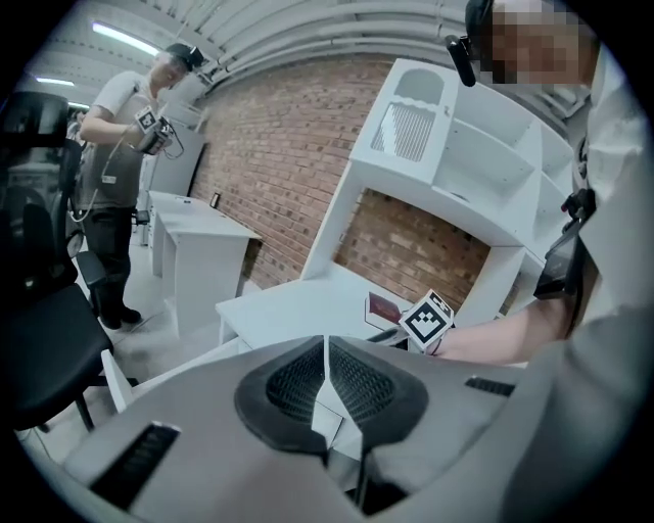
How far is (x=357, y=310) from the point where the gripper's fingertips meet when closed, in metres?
0.511

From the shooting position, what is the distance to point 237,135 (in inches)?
46.42

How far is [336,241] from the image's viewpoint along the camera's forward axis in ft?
2.528

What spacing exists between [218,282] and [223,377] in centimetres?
108.6

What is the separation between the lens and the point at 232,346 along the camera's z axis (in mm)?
349

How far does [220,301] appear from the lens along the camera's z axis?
3.188 ft

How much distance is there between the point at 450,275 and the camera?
0.654m

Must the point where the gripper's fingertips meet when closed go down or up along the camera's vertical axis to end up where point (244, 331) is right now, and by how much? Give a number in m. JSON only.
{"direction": "down", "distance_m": 0.092}

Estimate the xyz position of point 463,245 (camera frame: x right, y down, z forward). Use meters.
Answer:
(0.687, -0.077, 0.617)

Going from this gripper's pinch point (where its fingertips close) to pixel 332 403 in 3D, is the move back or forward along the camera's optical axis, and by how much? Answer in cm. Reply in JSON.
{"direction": "forward", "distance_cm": 9.8}

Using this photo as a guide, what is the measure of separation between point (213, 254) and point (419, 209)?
1.163 m

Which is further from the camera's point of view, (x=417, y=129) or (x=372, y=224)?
(x=372, y=224)

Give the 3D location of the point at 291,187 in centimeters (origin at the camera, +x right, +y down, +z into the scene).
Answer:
(-22.7, -49.7, 96.9)

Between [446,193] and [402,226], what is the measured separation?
0.336 meters

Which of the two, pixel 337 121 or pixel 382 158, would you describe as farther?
pixel 337 121

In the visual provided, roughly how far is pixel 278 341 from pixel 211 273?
2.651 ft

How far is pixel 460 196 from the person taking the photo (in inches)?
17.60

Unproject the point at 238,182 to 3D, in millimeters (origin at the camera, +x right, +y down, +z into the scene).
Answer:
(-770, -700, 1177)

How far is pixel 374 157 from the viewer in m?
0.462

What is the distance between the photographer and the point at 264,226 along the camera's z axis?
42.57 inches

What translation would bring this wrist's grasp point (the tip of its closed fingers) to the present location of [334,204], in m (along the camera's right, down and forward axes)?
(0.026, -0.264, 0.445)

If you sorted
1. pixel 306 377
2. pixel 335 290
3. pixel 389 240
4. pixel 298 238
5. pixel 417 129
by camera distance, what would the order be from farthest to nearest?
pixel 298 238
pixel 389 240
pixel 335 290
pixel 417 129
pixel 306 377

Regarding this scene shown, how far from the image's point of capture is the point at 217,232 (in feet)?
2.561

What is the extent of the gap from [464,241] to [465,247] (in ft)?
0.102

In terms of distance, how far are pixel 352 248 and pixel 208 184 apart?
1.746 meters

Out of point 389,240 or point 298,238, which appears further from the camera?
point 298,238

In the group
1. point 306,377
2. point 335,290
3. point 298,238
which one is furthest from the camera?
point 298,238
